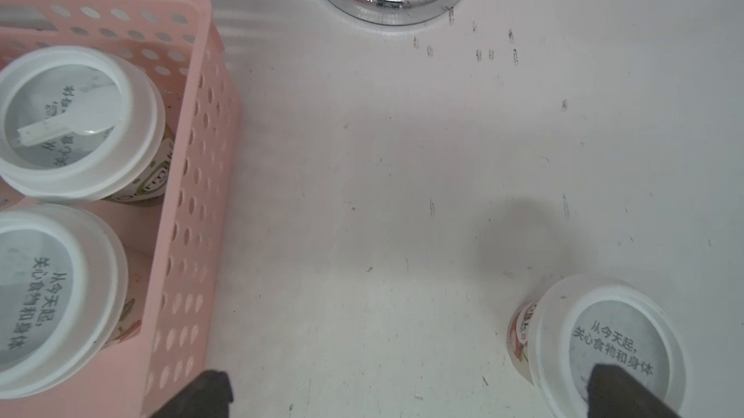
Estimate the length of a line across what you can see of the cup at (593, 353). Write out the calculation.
True size: about 7.2 cm
Edge pixels: (528, 380), (672, 323)
Size in the image = sqrt((672 - 528)^2 + (380 - 323)^2) = 155 px
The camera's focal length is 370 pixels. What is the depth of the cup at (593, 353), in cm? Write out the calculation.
Depth = focal length * true size / size in the image = 370 * 7.2 / 155 = 17.2 cm
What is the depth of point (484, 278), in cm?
24.8
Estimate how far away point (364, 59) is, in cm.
28.8
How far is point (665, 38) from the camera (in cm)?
33.0
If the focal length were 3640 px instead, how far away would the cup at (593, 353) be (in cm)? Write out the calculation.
Depth = focal length * true size / size in the image = 3640 * 7.2 / 155 = 169.1 cm
